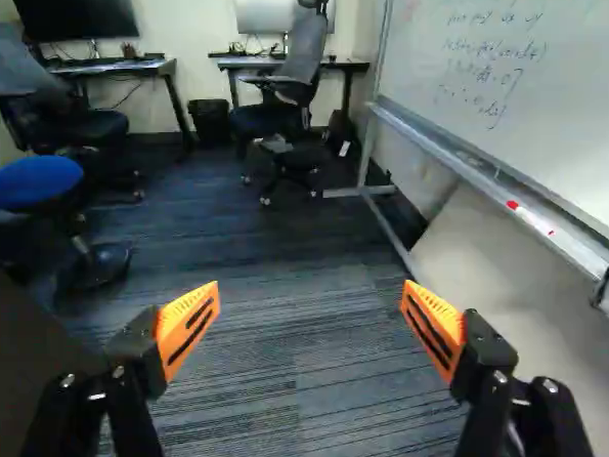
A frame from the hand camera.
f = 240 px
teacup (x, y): no teacup in view
measured depth of the spot at (379,269): 1.33 m
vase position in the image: not in frame
direct distance the black rectangular monitor at (76,11)–the spot at (470,355): 3.01 m
